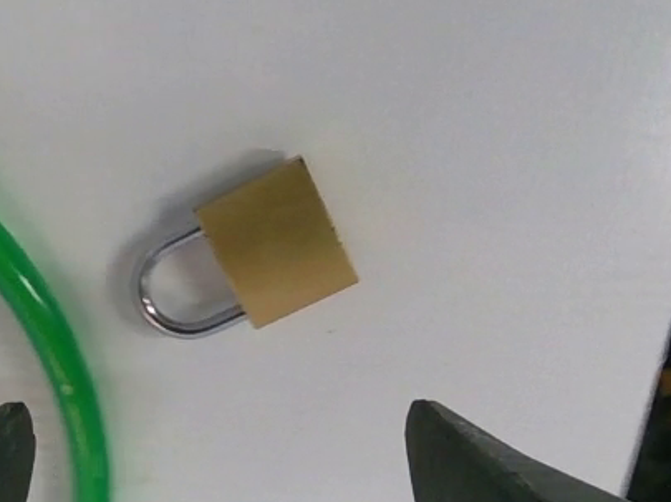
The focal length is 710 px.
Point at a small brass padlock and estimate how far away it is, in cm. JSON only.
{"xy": [267, 229], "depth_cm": 18.1}
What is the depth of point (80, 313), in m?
0.200
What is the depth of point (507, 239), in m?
0.198
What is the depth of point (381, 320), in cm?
20.5
